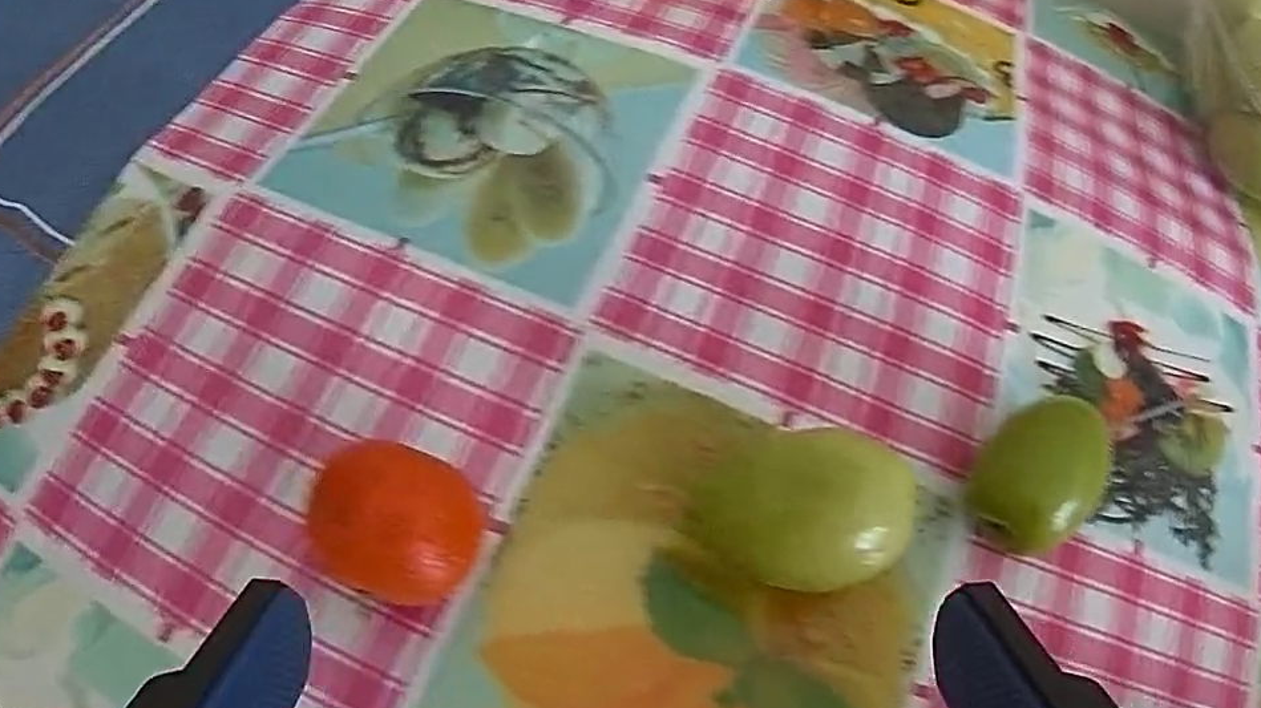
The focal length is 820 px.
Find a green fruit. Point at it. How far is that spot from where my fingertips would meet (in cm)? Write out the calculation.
Where the fingertips would meet: at (615, 578), depth ≈ 13.1 cm
Green fruit: at (808, 510), depth ≈ 17.7 cm
Forward = object depth - fingertip depth = 17.7 - 13.1 = 4.6 cm
Right of the fingertips ≈ 4.3 cm
Down from the fingertips ≈ -0.2 cm
Total distance = √(forward² + right² + down²) = √(4.6² + 4.3² + (-0.2)²) = 6.3 cm
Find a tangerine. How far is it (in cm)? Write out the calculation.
Location: (396, 524)
Edge pixels: (310, 487), (476, 560)
Apparent size = √((476 - 310)² + (560 - 487)²) = 181 px
Physical size ≈ 4.0 cm
Distance = focal length × physical size / apparent size = 820 × 4.0 / 181 = 18.1 cm
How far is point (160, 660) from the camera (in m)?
0.173
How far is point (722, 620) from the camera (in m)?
0.196
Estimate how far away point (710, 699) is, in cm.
18.6
